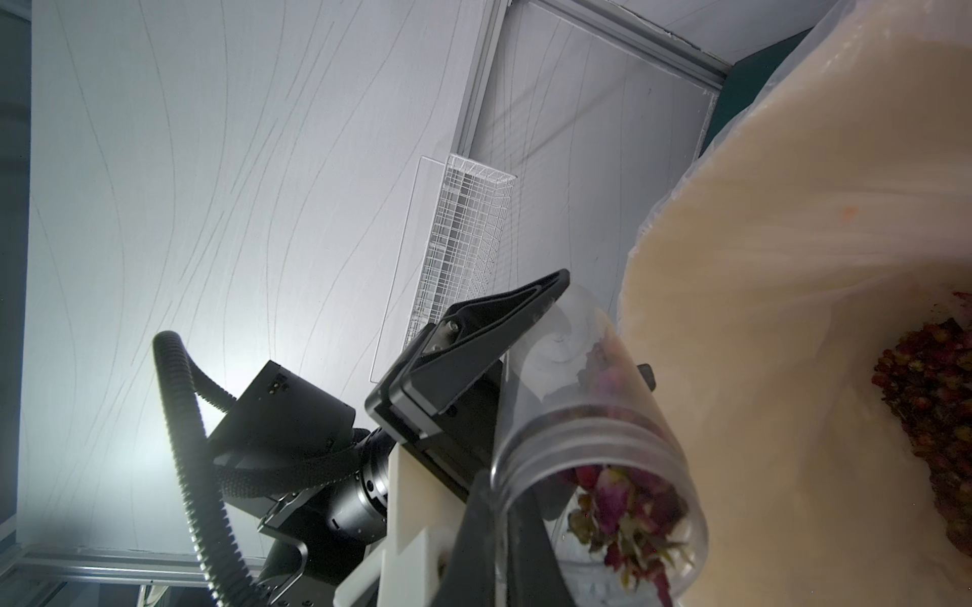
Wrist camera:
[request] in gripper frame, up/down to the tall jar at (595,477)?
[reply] I'd say 1.1 cm up.
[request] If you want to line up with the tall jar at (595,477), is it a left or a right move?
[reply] I'd say right.
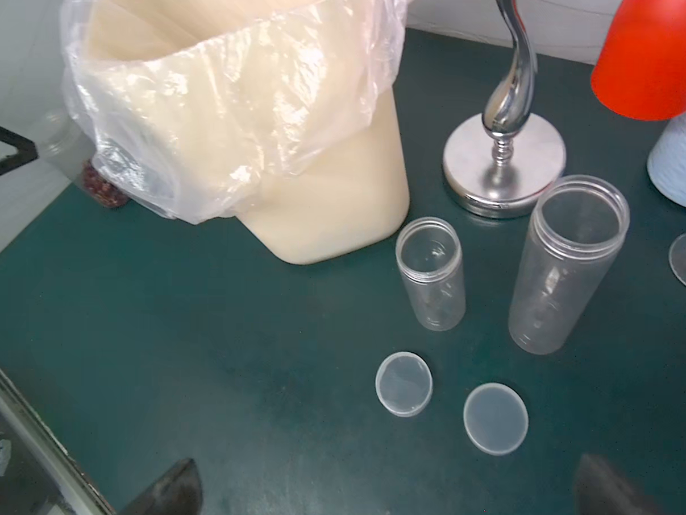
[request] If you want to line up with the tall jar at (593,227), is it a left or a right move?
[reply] I'd say right.
